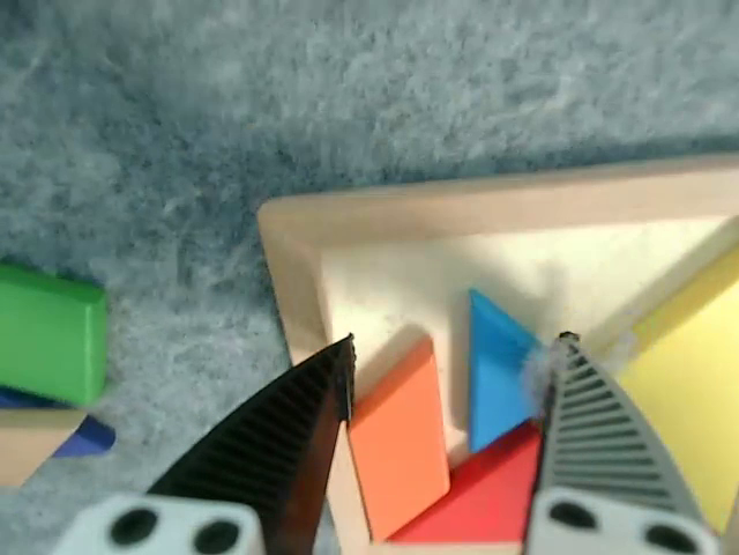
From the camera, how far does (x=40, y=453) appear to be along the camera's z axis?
14.0 centimetres

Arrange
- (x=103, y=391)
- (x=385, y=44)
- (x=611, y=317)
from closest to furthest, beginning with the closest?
1. (x=385, y=44)
2. (x=611, y=317)
3. (x=103, y=391)

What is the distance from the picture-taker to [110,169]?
0.117m

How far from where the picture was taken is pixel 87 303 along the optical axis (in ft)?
0.408

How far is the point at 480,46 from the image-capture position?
0.101 metres

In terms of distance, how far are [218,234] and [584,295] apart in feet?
0.287

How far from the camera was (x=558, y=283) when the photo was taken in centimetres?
12.2

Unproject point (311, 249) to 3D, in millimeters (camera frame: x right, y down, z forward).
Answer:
(-13, -6, 116)

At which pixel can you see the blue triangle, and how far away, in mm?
(497, 370), 128 mm

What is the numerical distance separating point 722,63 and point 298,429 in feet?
0.354

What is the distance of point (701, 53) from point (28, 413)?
0.177 metres

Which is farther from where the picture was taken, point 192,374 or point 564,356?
point 192,374

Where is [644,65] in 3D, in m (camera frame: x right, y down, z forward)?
(0.054, -0.041, 0.101)

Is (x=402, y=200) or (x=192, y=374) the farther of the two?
(x=192, y=374)

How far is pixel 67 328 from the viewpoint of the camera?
0.127 meters

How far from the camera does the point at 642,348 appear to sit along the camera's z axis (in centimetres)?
12.0

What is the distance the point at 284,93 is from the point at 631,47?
68mm

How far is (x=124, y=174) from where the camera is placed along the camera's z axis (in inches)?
4.62
